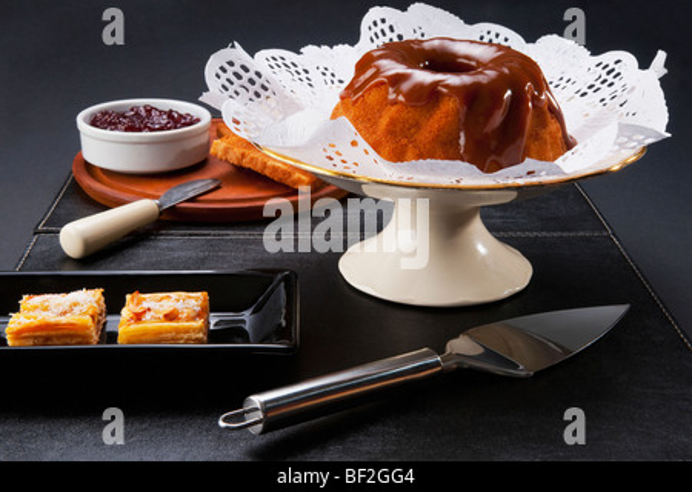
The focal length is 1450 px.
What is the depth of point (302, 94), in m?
1.033
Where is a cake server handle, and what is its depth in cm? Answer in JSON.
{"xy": [329, 392], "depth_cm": 81.3}
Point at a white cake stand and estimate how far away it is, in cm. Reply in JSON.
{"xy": [435, 240], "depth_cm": 97.5}
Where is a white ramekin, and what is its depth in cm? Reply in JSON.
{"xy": [145, 142], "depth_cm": 114.5}
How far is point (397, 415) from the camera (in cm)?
84.5
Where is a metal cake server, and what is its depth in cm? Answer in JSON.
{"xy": [425, 363], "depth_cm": 84.4}
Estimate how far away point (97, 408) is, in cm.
84.6
